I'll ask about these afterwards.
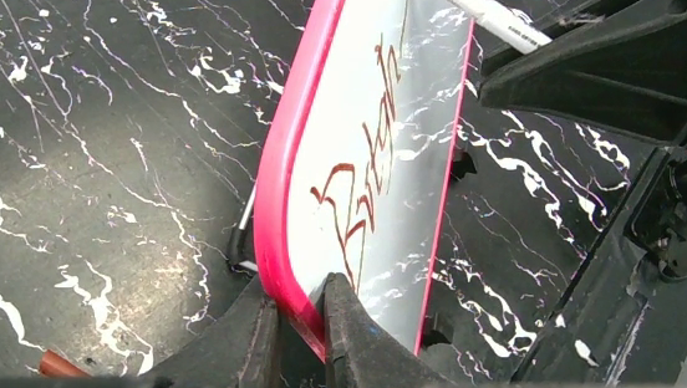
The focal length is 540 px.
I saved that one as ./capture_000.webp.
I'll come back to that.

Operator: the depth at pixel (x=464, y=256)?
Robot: ~442mm
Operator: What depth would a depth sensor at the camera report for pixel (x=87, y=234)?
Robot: ~340mm
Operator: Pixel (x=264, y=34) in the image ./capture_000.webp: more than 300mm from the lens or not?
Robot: yes
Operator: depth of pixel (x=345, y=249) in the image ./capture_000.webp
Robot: ~156mm
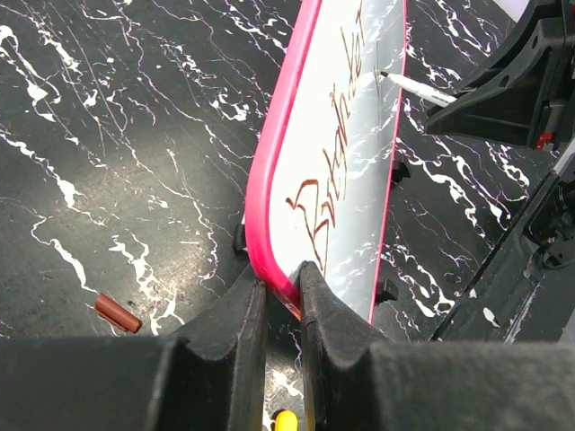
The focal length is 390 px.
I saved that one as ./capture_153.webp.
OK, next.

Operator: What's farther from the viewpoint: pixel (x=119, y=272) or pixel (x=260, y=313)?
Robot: pixel (x=119, y=272)
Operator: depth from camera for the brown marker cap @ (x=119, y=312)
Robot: ~315mm
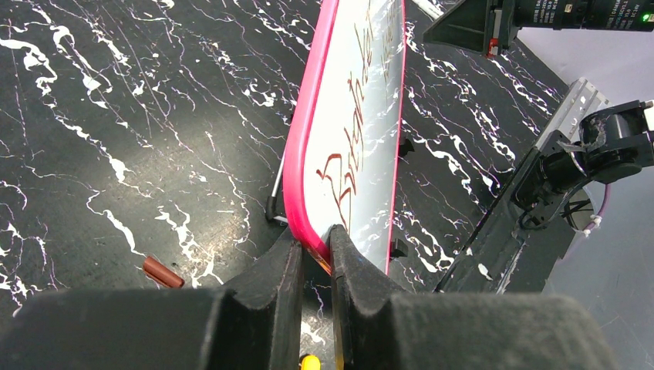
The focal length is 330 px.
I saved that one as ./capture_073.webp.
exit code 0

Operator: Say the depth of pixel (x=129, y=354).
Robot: ~31mm
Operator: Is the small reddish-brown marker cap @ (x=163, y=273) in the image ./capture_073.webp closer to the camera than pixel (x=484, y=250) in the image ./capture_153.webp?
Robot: yes
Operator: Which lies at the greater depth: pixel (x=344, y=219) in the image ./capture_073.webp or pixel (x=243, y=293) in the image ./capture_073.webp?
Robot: pixel (x=344, y=219) in the image ./capture_073.webp
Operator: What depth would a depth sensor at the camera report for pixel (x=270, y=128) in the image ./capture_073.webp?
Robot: ~417mm
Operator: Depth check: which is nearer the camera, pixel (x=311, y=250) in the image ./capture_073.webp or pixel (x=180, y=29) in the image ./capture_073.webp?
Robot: pixel (x=311, y=250) in the image ./capture_073.webp
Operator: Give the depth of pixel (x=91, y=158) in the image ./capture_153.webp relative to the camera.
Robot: ~366mm
